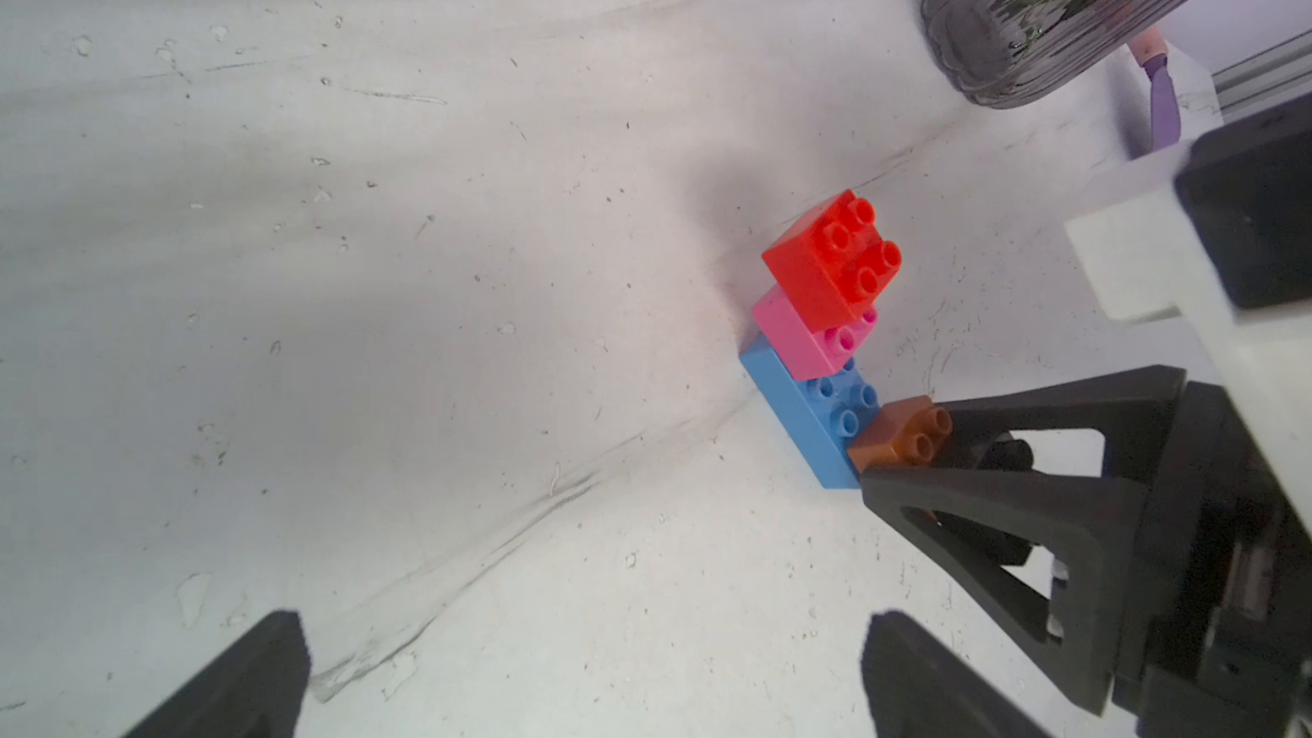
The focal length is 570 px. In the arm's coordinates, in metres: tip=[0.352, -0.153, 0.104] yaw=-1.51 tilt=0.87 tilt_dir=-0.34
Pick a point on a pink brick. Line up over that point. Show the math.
Pink brick: at (811, 352)
Where the gripper would land: (471, 590)
Gap right in the picture ~ 0.105 m
Gap up in the picture ~ 0.070 m
Picture right, in the arm's axes = (cos(yaw), sin(yaw)) = (cos(-1.51), sin(-1.51)) = (0.061, -0.998)
Picture up, in the arm's axes = (-sin(yaw), cos(yaw)) = (0.998, 0.061)
Move = gap right * picture right + gap up * picture up = 0.105 * (0.061, -0.998) + 0.070 * (0.998, 0.061) = (0.076, -0.101) m
New position = tip + move = (0.352, -0.153) + (0.076, -0.101) = (0.428, -0.254) m
Length of the move = sqrt(0.076**2 + (-0.101)**2) = 0.126 m
Lined up before the move (within 0.02 m)? 0.126 >= 0.02, so no
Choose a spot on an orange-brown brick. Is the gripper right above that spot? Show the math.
Orange-brown brick: at (907, 433)
Where the gripper would land: (471, 590)
Gap right in the picture ~ 0.145 m
Gap up in the picture ~ 0.046 m
Picture right, in the arm's axes = (cos(yaw), sin(yaw)) = (cos(-1.51), sin(-1.51)) = (0.061, -0.998)
Picture up, in the arm's axes = (-sin(yaw), cos(yaw)) = (0.998, 0.061)
Move = gap right * picture right + gap up * picture up = 0.145 * (0.061, -0.998) + 0.046 * (0.998, 0.061) = (0.055, -0.142) m
New position = tip + move = (0.352, -0.153) + (0.055, -0.142) = (0.407, -0.295) m
Length of the move = sqrt(0.055**2 + (-0.142)**2) = 0.152 m
Lined up (within 0.02 m)? 0.152 >= 0.02, so no
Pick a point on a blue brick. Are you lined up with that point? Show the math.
Blue brick: at (822, 408)
Where the gripper would land: (471, 590)
Gap right in the picture ~ 0.127 m
Gap up in the picture ~ 0.056 m
Picture right, in the arm's axes = (cos(yaw), sin(yaw)) = (cos(-1.51), sin(-1.51)) = (0.061, -0.998)
Picture up, in the arm's axes = (-sin(yaw), cos(yaw)) = (0.998, 0.061)
Move = gap right * picture right + gap up * picture up = 0.127 * (0.061, -0.998) + 0.056 * (0.998, 0.061) = (0.064, -0.123) m
New position = tip + move = (0.352, -0.153) + (0.064, -0.123) = (0.416, -0.276) m
Length of the move = sqrt(0.064**2 + (-0.123)**2) = 0.139 m
Lined up (within 0.02 m)? 0.139 >= 0.02, so no
